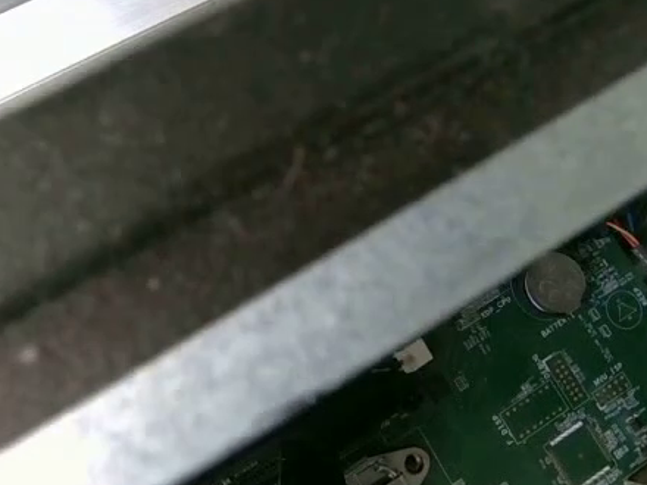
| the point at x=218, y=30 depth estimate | 27 mm |
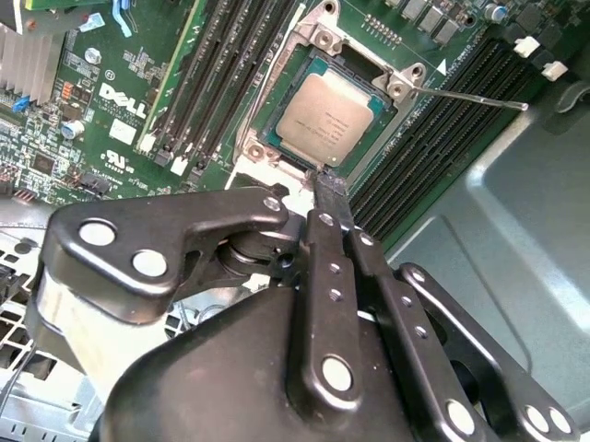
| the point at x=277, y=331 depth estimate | 75 mm |
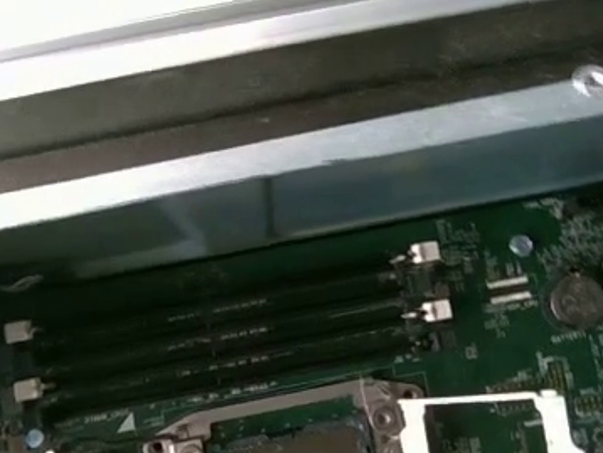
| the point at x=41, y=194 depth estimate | 97 mm |
